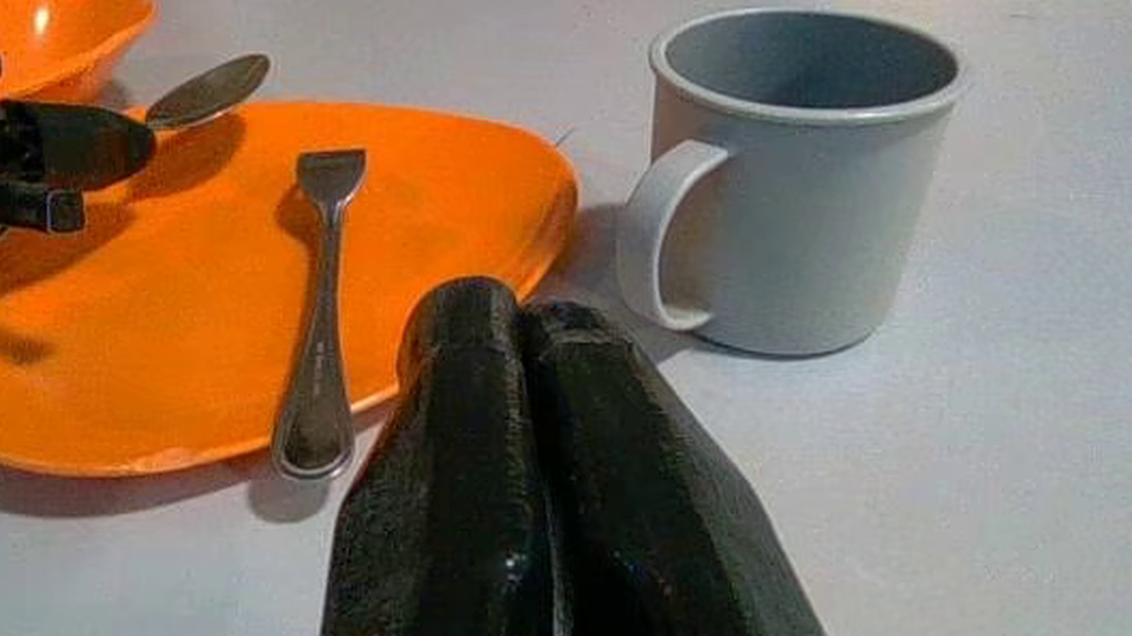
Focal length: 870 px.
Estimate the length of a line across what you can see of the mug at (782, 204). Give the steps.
Actual size ~ 10.9 cm
Opposite edges: (755, 352), (818, 10)
Apparent size = sqrt((818 - 755)**2 + (352 - 10)**2) = 348 px
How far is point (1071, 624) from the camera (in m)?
0.179
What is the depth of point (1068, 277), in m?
0.273
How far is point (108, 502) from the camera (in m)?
0.224
